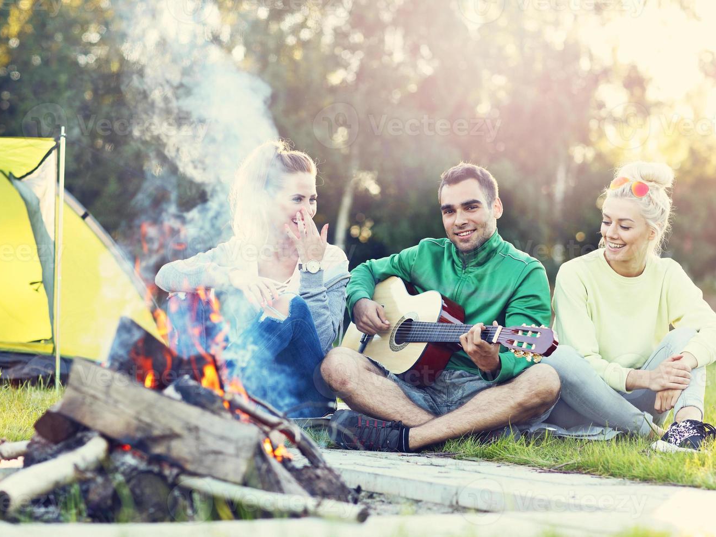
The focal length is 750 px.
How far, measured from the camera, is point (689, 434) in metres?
3.13

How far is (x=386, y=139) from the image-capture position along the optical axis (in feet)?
49.0

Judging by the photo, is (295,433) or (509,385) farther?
(509,385)

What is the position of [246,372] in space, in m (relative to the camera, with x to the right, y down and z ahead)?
(-0.53, 0.49, 3.55)

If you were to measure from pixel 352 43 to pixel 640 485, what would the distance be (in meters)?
13.9

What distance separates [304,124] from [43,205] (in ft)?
30.1

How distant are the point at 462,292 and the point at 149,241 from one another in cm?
757

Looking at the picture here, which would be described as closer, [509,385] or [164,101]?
[509,385]

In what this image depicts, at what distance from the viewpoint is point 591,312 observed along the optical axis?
144 inches

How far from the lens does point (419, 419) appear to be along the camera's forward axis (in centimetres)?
342

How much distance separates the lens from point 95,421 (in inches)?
84.8

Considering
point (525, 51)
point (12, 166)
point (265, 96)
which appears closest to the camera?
point (12, 166)

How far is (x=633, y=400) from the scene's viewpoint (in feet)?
11.9

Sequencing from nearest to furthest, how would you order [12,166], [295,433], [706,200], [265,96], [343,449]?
[295,433] → [343,449] → [12,166] → [265,96] → [706,200]

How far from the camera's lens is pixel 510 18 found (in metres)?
16.0

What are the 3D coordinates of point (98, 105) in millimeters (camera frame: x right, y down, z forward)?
(-4879, -3063, 14253)

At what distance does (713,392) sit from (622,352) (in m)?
3.42

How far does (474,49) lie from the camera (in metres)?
15.8

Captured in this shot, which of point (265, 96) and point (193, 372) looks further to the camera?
point (265, 96)

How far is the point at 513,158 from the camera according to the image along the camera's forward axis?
15.9m

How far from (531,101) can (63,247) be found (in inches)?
484

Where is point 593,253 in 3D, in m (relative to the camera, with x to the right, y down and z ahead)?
(1.19, -0.08, 3.79)

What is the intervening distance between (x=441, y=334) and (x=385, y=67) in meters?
12.6
